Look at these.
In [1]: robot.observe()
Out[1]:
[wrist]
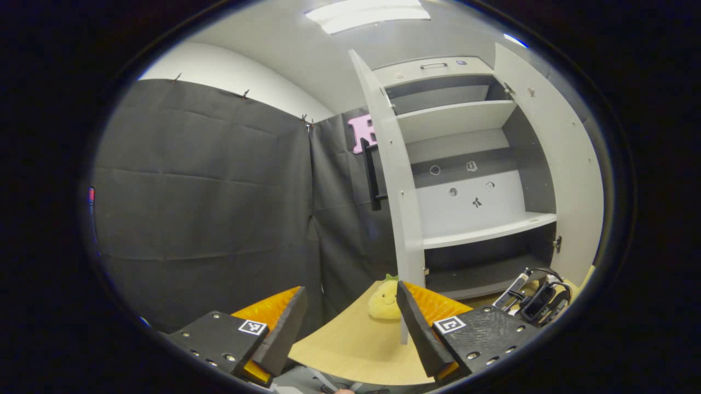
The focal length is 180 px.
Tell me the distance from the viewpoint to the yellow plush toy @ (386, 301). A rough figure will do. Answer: 70 cm
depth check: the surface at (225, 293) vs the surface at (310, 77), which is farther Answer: the surface at (310, 77)
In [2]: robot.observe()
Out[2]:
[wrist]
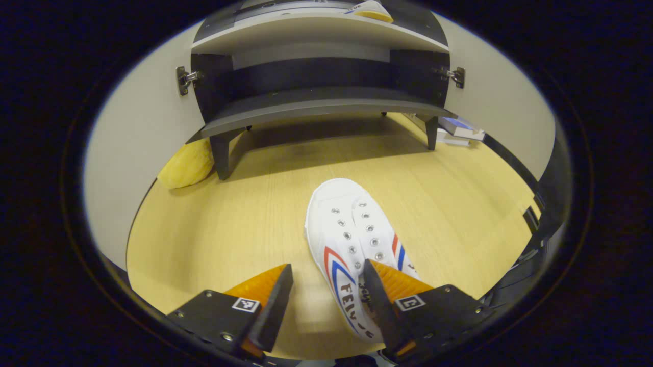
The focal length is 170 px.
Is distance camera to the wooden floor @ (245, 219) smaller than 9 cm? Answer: nope
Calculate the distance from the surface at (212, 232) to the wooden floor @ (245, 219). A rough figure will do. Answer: 6 cm
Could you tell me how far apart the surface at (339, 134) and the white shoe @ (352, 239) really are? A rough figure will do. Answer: 27 cm
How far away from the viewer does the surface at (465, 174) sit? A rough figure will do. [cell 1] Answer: 65 cm
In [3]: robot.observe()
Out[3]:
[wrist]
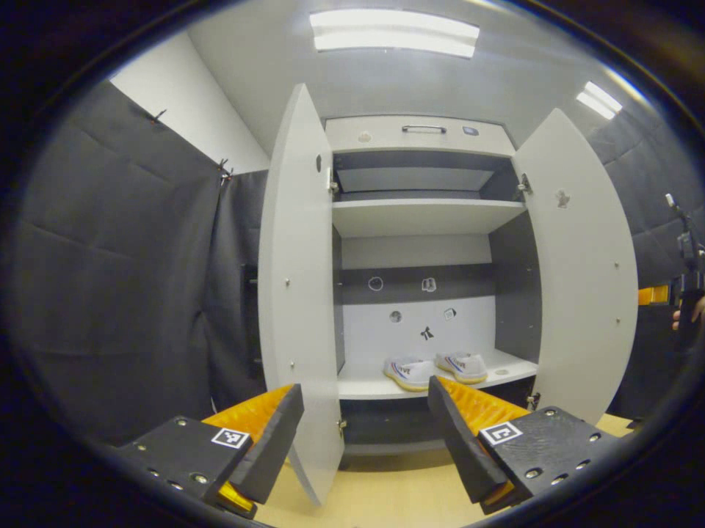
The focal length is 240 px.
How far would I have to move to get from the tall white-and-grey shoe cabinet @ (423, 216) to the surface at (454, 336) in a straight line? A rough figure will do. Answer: 48 cm
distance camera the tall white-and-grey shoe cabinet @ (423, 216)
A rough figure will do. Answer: 63 cm
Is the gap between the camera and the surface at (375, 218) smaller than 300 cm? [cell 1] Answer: yep
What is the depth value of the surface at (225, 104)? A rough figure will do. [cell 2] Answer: 28 cm
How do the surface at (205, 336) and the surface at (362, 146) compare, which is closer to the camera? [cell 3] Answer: the surface at (362, 146)
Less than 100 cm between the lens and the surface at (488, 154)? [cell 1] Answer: yep
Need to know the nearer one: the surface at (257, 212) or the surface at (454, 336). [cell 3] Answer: the surface at (454, 336)
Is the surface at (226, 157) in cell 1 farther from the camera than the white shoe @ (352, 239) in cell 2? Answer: yep
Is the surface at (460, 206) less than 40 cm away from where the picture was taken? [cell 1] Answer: nope
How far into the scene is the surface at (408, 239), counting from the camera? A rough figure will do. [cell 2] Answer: 17 cm
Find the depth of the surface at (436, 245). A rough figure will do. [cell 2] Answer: 16 cm
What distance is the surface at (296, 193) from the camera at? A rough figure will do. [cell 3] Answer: 29 cm
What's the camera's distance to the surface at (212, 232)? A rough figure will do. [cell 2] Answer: 17 cm
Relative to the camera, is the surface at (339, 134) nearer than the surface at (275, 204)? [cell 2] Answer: nope
